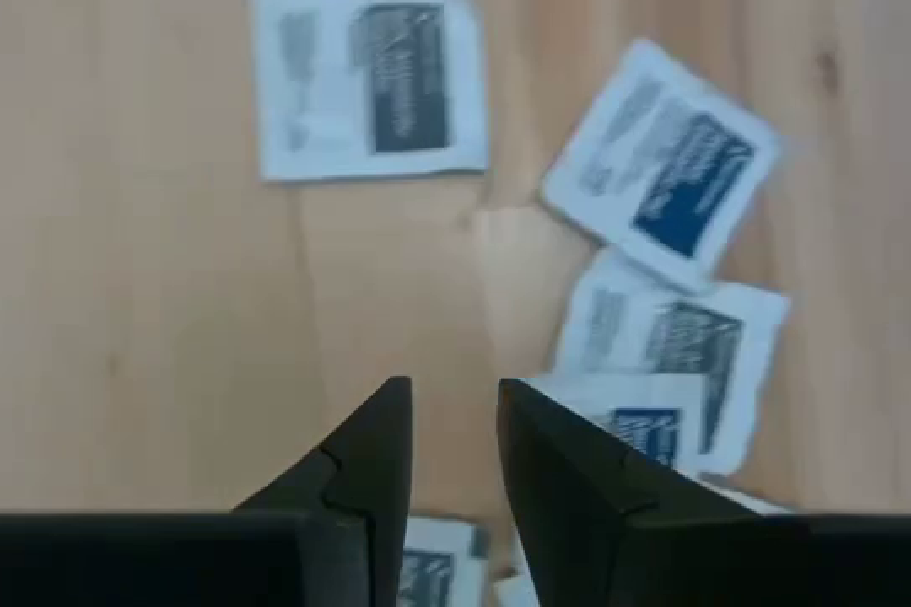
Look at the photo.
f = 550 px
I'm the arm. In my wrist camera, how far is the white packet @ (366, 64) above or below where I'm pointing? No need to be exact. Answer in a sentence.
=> According to the wrist camera, the white packet @ (366, 64) sits relative to the claw's center line at 6 centimetres up.
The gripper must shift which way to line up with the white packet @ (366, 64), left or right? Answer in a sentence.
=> To grasp the white packet @ (366, 64), the jaws have to slide left.
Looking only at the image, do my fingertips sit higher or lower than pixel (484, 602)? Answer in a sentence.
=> In the image, the fingertips appear higher than pixel (484, 602).
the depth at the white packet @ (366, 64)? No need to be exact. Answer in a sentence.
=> The white packet @ (366, 64) appears at a camera distance of 13 centimetres.
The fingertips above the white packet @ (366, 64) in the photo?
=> No.
